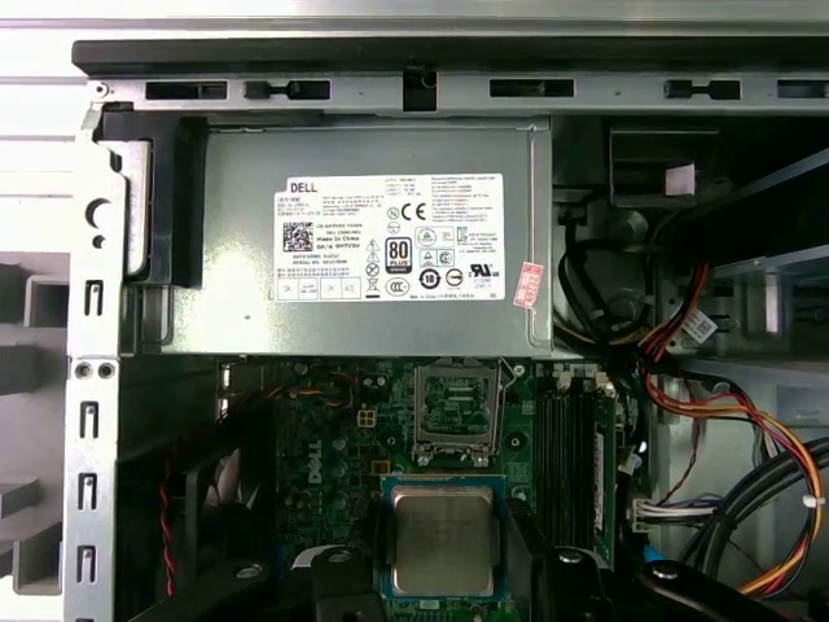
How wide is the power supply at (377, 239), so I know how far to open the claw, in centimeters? 7.8 cm.
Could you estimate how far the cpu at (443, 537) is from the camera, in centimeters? 14.9 cm.
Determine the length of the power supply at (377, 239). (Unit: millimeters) 117 mm.
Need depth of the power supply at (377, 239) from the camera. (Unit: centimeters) 17.3 cm.
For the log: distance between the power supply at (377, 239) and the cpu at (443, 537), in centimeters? 9.6 cm.
